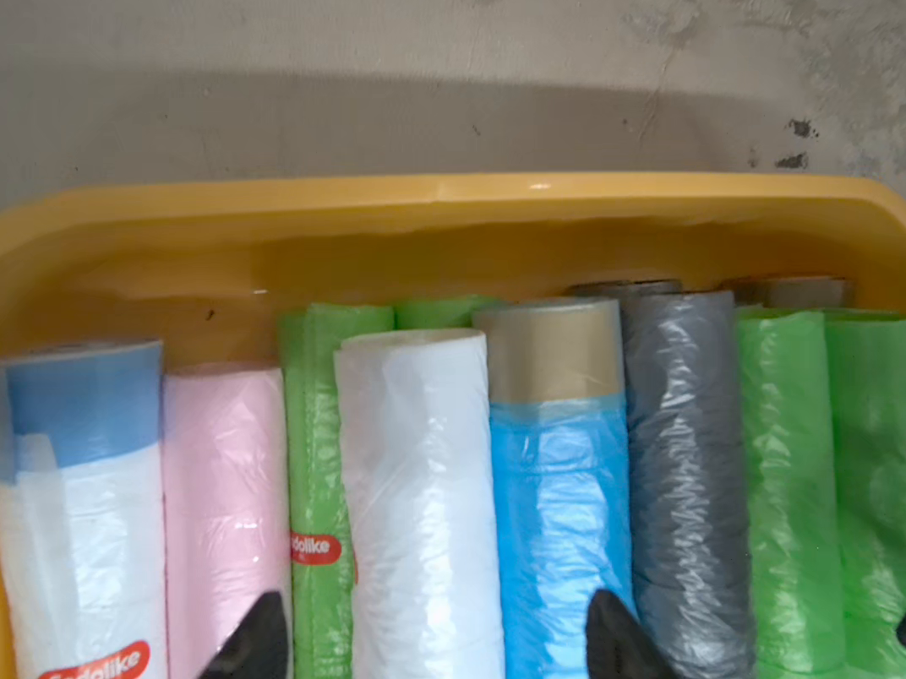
Does moving the labelled roll near 75,545 to the image centre require increasing its x-coordinate?
yes
If this photo were rotated 90 degrees counterclockwise, would the blue roll near 561,520 be above or below the labelled roll near 75,545?
above
To touch the white roll near 417,545 and then the blue roll near 561,520, should the gripper travel to the left or right?
right
With x counting up from the image's left edge, would assigning the pink roll near 219,486's x to the white roll near 417,545 by mistake give an x that is too small or too large?
too small
